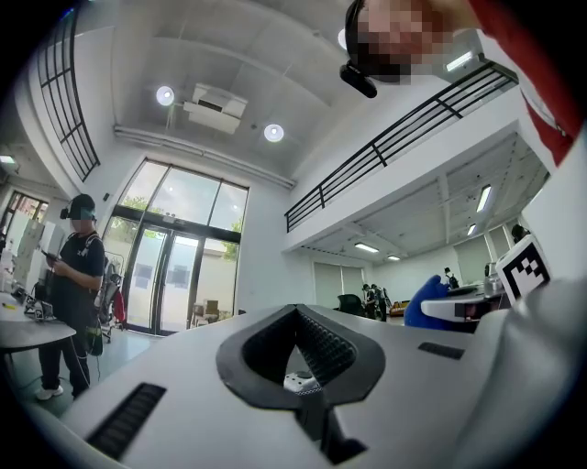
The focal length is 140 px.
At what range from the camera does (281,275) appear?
376.4 centimetres

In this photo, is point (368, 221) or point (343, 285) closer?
point (368, 221)

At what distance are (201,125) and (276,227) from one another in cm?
415.0

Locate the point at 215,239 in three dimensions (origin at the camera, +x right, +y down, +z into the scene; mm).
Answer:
(-2015, 92, 3355)

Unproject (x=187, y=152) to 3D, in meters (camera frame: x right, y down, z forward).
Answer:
(-3.097, -2.463, 3.121)

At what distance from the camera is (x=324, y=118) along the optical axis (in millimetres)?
3345

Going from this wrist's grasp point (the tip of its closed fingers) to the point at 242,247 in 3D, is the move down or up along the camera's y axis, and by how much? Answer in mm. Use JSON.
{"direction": "down", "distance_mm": 251}

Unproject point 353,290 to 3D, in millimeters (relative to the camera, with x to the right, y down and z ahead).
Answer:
(2642, 2403, 5541)

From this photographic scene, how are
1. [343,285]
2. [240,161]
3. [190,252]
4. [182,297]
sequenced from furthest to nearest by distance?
[343,285], [240,161], [190,252], [182,297]

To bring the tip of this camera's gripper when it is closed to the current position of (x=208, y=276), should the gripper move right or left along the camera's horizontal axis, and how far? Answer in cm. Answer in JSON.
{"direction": "left", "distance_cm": 203.5}

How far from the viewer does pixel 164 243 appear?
2595 mm

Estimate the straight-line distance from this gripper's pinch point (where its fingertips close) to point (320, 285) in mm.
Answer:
4875

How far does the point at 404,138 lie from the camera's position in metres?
1.743

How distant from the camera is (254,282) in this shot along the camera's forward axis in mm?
3293

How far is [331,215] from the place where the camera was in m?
2.641

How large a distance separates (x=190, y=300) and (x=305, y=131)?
18.475 feet

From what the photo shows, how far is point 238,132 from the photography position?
143.23 inches

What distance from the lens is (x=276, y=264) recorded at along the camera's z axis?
3800mm

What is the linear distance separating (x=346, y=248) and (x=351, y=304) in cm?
354.2

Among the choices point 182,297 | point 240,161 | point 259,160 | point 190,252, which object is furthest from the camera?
point 259,160

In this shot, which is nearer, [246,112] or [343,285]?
[246,112]

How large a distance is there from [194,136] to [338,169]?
14.848ft

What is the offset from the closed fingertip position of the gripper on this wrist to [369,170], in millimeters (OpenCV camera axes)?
(1395, -1260, 2120)

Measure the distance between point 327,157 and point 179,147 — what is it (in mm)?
4261

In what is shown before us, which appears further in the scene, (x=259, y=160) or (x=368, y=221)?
(x=259, y=160)

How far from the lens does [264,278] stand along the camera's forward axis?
3.476m

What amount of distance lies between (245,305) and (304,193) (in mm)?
3456
